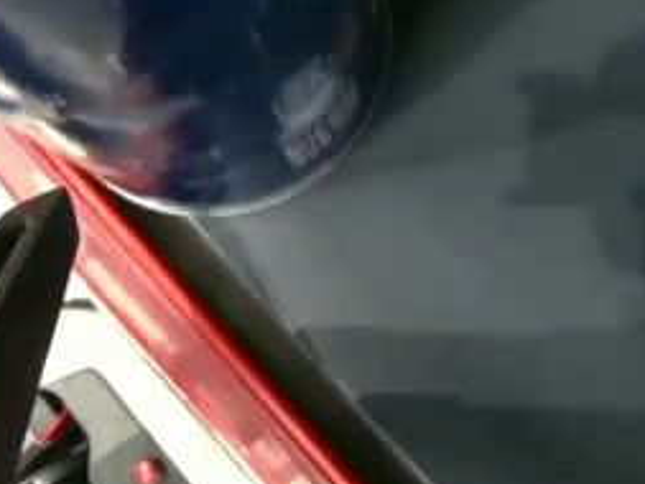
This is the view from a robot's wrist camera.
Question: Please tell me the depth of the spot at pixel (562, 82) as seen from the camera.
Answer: approximately 0.153 metres

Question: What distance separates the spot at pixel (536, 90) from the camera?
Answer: approximately 0.154 metres

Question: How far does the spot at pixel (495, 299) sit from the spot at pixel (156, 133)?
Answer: approximately 0.072 metres

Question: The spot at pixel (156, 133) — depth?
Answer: approximately 0.105 metres

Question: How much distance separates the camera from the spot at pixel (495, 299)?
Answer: approximately 0.150 metres

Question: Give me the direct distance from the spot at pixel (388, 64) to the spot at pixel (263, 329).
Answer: approximately 0.054 metres

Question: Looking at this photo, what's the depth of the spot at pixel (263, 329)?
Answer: approximately 0.156 metres

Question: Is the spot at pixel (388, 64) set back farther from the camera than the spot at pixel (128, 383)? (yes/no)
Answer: no

